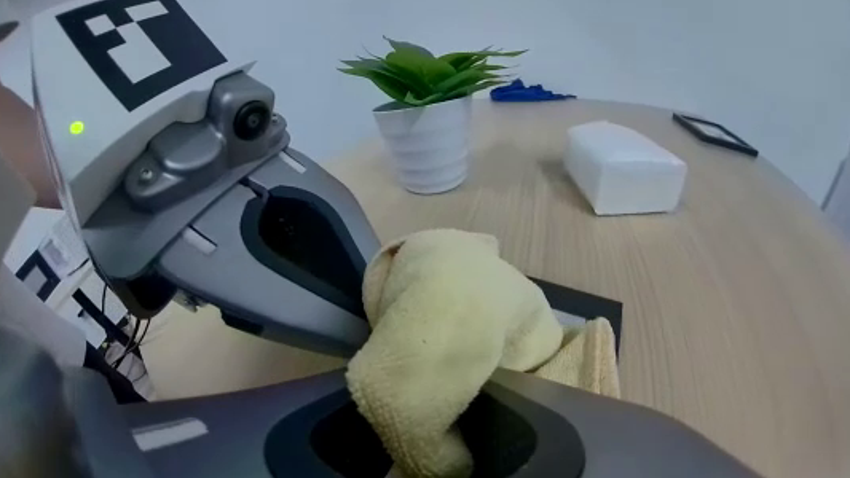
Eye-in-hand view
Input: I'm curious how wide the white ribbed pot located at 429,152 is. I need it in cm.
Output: 8.4
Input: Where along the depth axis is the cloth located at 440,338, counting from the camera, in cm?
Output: 7.2
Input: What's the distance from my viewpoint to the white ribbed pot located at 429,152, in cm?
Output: 23.1
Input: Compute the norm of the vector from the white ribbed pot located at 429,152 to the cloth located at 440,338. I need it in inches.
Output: 7.8
